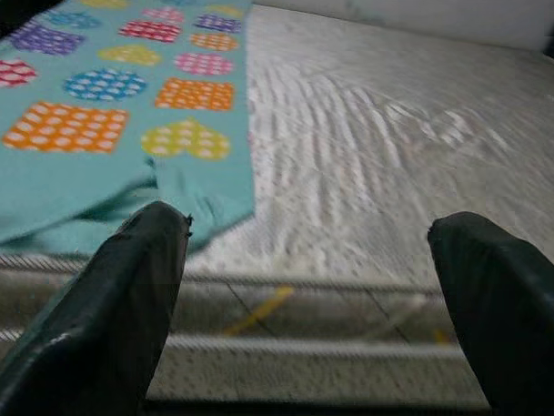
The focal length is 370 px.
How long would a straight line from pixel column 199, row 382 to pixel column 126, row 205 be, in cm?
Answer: My estimate is 21.4 centimeters.
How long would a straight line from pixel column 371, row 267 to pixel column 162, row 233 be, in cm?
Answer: My estimate is 35.0 centimeters.
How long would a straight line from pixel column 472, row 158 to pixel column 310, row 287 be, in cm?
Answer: My estimate is 44.4 centimeters.
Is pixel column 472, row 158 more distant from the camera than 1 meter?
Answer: No.
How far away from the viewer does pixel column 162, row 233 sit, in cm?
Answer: It's roughly 7.9 centimeters from the lens.
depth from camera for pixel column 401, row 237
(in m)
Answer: 0.448 meters or so.
